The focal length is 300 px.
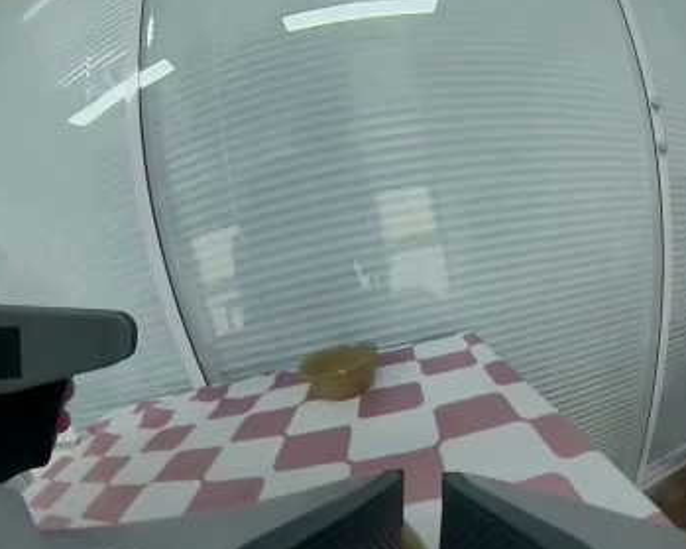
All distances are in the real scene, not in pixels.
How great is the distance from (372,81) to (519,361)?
61.1cm

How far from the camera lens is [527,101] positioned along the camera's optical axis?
46.8cm

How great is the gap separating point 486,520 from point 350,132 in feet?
1.85

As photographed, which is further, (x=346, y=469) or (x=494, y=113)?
(x=494, y=113)

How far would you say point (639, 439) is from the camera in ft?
1.57

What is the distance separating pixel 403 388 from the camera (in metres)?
0.36

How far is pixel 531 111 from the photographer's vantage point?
469mm

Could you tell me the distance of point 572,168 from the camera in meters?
0.47

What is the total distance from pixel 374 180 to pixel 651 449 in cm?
110.1

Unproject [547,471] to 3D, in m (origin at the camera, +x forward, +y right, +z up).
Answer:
(0.150, 0.143, -0.143)

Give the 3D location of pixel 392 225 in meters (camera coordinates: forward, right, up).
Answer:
(0.528, 0.084, 0.088)

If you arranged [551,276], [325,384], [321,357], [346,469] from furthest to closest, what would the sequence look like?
[551,276]
[321,357]
[325,384]
[346,469]

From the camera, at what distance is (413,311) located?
21.14 inches

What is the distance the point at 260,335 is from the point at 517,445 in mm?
494

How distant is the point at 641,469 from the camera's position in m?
0.47

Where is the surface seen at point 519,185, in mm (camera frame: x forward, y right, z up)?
(487, 316, 179)

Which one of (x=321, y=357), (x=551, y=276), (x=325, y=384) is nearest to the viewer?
(x=325, y=384)

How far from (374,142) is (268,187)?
200 millimetres

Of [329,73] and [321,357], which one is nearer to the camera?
[321,357]

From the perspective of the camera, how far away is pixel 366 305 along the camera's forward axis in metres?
0.55

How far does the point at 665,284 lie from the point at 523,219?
0.43m

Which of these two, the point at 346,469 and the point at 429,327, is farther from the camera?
the point at 429,327

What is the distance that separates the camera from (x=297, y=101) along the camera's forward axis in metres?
0.53
